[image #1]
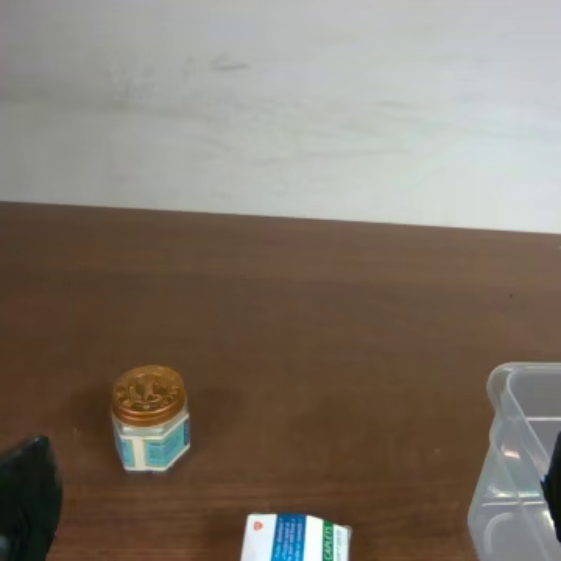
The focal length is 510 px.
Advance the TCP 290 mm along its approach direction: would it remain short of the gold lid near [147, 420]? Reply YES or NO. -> NO
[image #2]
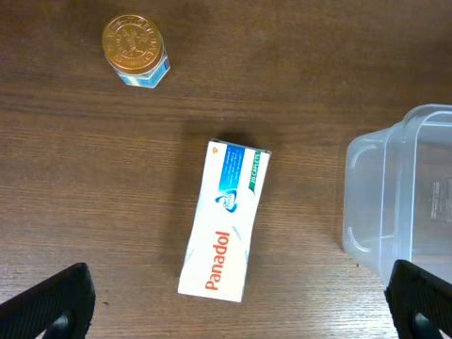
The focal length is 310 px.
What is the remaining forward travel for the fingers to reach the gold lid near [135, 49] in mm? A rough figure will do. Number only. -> 151
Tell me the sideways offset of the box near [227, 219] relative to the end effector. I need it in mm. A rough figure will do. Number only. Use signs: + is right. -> -13
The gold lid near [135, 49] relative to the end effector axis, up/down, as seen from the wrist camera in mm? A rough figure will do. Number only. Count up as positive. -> 55
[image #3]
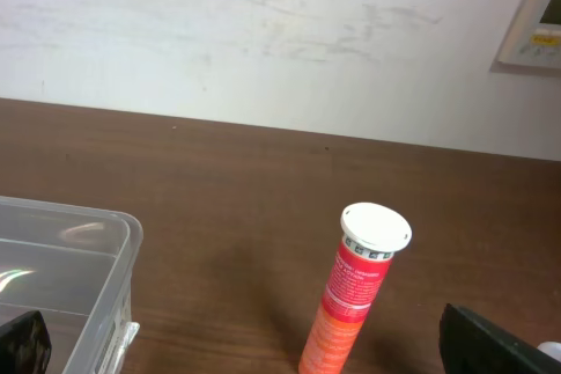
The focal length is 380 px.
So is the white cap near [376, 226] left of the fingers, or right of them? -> right
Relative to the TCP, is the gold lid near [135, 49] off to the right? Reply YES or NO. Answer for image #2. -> NO
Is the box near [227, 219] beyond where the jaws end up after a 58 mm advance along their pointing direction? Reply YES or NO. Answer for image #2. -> YES
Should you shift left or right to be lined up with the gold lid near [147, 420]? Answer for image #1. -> left
